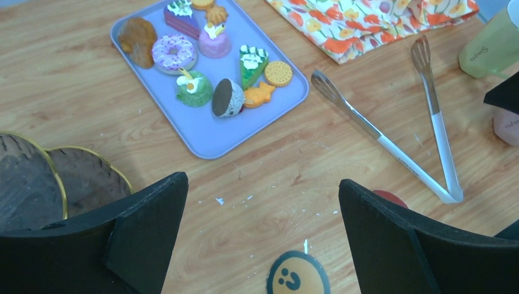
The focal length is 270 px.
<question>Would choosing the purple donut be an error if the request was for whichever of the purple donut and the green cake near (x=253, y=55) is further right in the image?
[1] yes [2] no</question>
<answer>1</answer>
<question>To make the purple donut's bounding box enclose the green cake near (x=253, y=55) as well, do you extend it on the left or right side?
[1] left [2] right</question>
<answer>2</answer>
